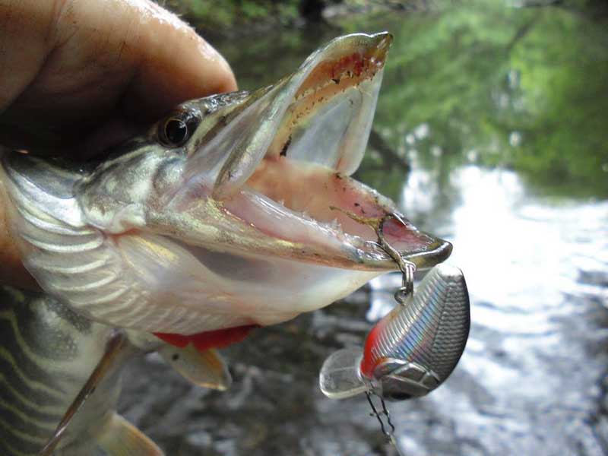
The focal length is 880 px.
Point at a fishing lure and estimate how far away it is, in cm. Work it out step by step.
Pixel: (406, 341)
Endpoints: (342, 398), (460, 270)
Span in pixels = sqrt((460 - 342)^2 + (398 - 270)^2) = 174 px
Physical span ≈ 4.5 cm
Distance = focal length * physical span / span in pixels = 880 * 4.5 / 174 = 22.8 cm
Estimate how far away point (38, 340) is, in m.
0.321
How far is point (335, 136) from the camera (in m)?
0.281
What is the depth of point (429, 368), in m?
0.226
